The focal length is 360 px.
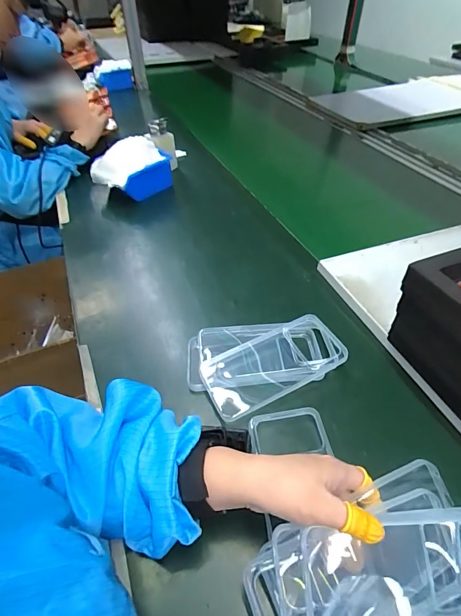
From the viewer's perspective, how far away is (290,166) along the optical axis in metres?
1.401

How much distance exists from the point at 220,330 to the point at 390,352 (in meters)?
0.219

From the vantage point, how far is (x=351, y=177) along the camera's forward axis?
112.1cm

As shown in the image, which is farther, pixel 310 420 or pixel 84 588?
pixel 310 420

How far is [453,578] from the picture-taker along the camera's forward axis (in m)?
0.280

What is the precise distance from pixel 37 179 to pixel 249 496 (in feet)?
2.589

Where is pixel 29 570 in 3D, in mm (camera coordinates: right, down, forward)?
(-117, 152, 206)

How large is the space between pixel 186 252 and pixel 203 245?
0.118 feet

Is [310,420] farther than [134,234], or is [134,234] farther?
[134,234]

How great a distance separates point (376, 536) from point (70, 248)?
2.098 ft

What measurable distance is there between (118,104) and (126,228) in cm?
88.2

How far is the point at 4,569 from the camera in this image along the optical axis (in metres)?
0.198

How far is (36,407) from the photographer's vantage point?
31.9cm

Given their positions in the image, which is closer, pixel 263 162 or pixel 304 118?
pixel 304 118

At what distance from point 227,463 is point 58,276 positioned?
0.896 m

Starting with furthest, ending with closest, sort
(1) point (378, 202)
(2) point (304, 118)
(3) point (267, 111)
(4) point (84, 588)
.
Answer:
(3) point (267, 111) → (2) point (304, 118) → (1) point (378, 202) → (4) point (84, 588)

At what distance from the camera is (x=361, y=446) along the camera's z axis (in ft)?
1.229

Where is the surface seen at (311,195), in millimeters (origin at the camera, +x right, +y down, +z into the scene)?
(317, -439, 1393)

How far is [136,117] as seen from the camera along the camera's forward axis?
1.352 meters

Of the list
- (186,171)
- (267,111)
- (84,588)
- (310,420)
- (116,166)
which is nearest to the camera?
(84,588)

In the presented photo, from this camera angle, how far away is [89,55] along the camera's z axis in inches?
61.10

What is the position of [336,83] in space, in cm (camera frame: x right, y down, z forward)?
(49.5, -104.9, 166.6)

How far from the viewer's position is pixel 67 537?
9.88 inches
